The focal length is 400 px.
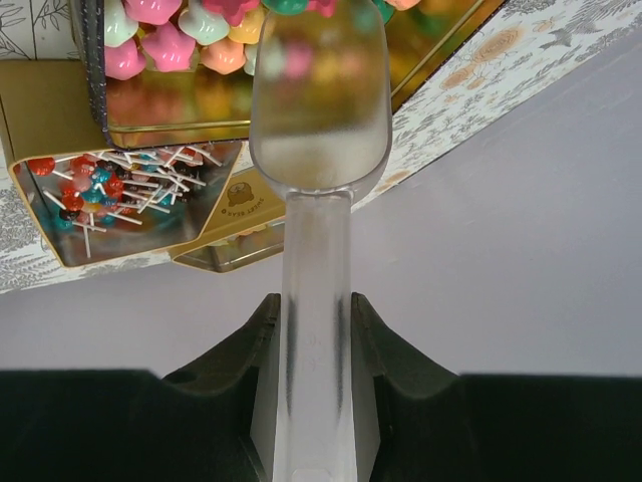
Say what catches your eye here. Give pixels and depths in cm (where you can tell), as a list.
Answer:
- clear plastic scoop [319,110]
- gold tin [40,110]: 17.8 cm

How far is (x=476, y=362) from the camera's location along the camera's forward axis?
0.63 meters

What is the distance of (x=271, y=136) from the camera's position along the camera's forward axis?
145mm

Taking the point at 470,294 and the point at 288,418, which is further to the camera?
the point at 470,294

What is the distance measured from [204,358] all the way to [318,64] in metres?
0.11

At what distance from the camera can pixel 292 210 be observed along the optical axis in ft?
0.45

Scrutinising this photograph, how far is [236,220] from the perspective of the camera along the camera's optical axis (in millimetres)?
381

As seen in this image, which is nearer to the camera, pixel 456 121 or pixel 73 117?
pixel 73 117

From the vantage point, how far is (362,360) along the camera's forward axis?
3.43 inches

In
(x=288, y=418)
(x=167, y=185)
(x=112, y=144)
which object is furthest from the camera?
(x=167, y=185)

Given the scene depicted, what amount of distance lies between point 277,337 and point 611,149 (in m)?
0.52

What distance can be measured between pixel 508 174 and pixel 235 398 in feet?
1.94

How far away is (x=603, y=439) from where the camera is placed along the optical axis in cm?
3.1

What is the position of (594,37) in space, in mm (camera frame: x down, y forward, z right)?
(-201, 377, 264)

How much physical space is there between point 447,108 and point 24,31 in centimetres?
36.7

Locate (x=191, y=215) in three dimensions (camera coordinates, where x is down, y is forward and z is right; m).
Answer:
(-0.028, 0.371, -0.123)

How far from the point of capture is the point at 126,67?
0.593ft

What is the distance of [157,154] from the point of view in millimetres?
272
